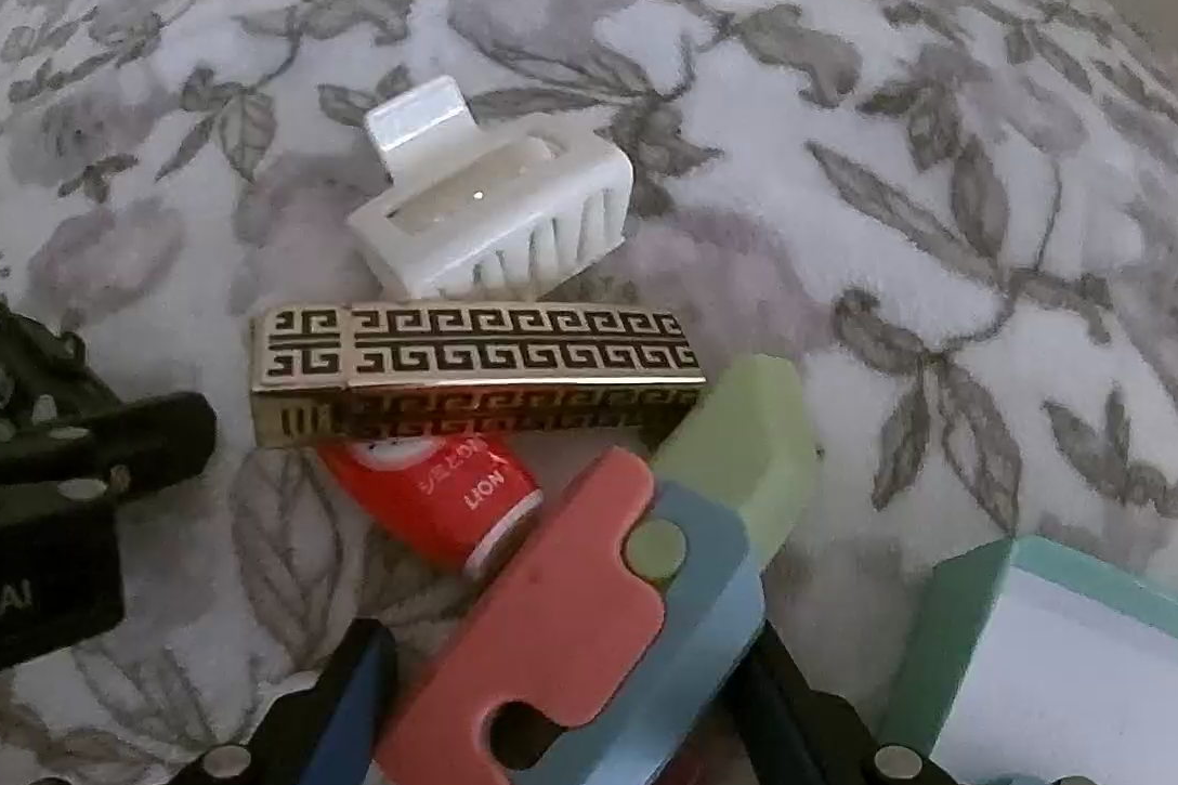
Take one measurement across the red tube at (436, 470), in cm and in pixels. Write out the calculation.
True span ≈ 2.3 cm
Edge pixels: (385, 530), (468, 433)
Span in pixels = √((468 − 385)² + (530 − 433)²) = 128 px
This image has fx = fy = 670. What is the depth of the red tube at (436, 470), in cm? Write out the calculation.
Distance from the camera = focal length × true span / span in pixels = 670 × 2.3 / 128 = 12.0 cm
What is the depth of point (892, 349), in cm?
13.6
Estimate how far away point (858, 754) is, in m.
0.076
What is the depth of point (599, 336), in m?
0.120
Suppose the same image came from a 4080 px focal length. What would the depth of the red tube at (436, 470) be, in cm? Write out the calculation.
Distance from the camera = focal length × true span / span in pixels = 4080 × 2.3 / 128 = 73.3 cm
